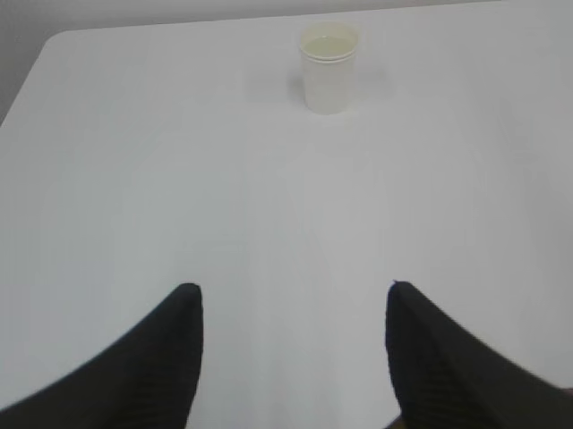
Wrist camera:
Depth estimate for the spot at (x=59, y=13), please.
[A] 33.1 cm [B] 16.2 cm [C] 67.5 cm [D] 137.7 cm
C
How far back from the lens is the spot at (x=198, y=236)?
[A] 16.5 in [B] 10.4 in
A
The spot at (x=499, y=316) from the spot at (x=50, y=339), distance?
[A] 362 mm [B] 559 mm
A
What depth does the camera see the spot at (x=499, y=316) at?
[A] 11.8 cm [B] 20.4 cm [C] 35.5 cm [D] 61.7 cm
C
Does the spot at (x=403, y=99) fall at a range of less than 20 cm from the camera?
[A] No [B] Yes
A
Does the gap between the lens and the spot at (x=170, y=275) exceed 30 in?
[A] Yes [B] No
B
